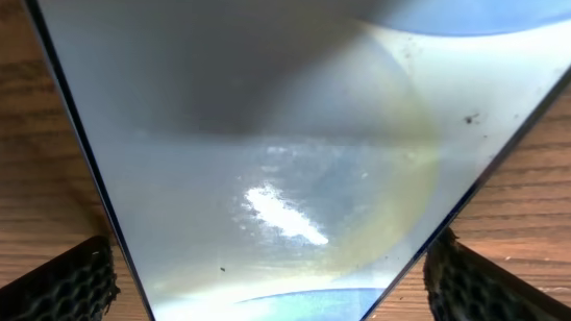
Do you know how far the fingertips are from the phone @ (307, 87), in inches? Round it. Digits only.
2
